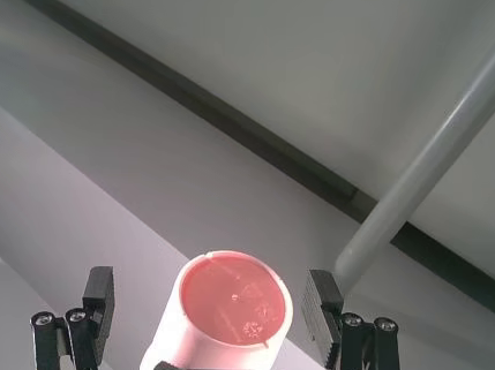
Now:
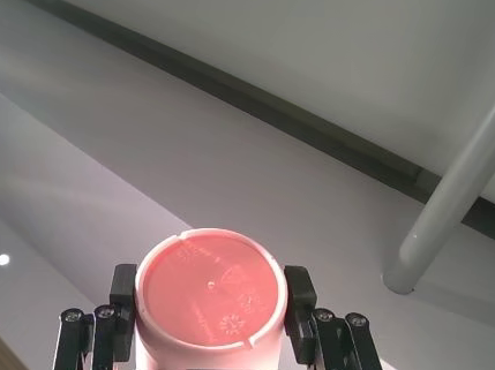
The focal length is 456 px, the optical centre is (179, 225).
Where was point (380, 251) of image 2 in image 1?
[318, 262]
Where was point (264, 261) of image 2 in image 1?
[272, 279]
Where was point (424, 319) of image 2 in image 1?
hidden
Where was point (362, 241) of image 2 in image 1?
[303, 252]
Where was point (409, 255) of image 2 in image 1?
[343, 268]
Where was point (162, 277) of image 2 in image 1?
[195, 288]
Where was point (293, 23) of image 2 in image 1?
[258, 43]
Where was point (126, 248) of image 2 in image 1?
[78, 240]
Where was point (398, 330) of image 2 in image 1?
hidden
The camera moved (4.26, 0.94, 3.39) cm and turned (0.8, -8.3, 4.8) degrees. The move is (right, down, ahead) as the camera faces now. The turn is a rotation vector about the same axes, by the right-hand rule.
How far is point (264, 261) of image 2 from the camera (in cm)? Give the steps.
In image 1: (272, 279)
Lens distortion: small
With the camera's turn undone = (272, 279) rotated by (-0.8, 8.3, -4.8) degrees = (348, 277)
Disparity in x = 348 - 264 = 84 px
Pixels from centre = 348 - 179 = 169 px
Depth = (focal length * move right - pixels from centre * move ahead) / disparity = (456 * 4.26 - 169 * 3.39) / 84 = (1942.56 - 572.91) / 84 = 1369.65 / 84 = 16.3 cm
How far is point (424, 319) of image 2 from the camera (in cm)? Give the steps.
In image 1: hidden, so can't triangulate
Depth by eye ≈ 64.2 cm
